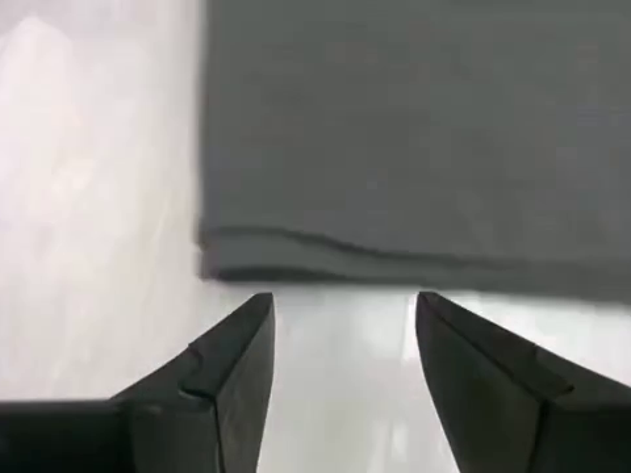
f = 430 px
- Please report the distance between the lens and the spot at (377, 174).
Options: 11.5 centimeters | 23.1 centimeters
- 23.1 centimeters
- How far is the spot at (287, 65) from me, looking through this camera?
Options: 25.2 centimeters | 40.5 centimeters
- 25.2 centimeters
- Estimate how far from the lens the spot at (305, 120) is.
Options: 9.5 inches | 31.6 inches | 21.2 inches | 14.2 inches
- 9.5 inches
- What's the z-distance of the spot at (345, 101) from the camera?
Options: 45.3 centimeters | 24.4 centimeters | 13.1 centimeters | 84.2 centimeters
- 24.4 centimeters
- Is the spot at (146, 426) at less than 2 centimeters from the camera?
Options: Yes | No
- No
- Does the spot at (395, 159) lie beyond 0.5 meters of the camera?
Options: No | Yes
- No
